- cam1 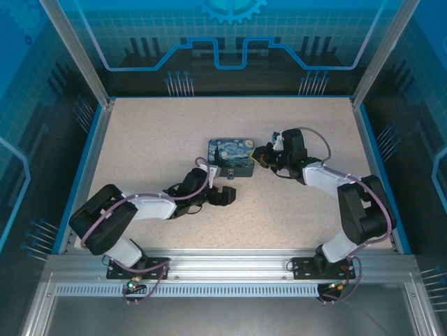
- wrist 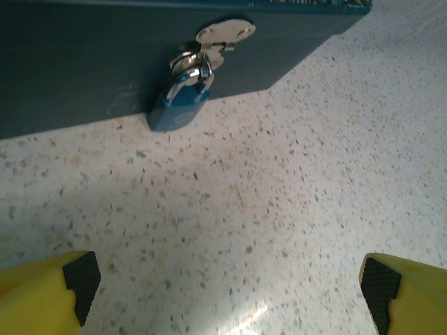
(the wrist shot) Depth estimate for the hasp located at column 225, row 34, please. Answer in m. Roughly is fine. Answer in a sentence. From where the picture was taken, the hasp located at column 225, row 34 is about 0.09 metres away.
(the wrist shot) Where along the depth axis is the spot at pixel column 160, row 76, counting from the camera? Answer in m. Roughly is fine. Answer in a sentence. The spot at pixel column 160, row 76 has a depth from the camera of 0.11 metres.
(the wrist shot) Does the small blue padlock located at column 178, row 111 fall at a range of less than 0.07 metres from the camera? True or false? False
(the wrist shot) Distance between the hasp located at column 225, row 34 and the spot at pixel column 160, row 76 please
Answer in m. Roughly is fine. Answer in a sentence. The hasp located at column 225, row 34 and the spot at pixel column 160, row 76 are 0.03 metres apart.
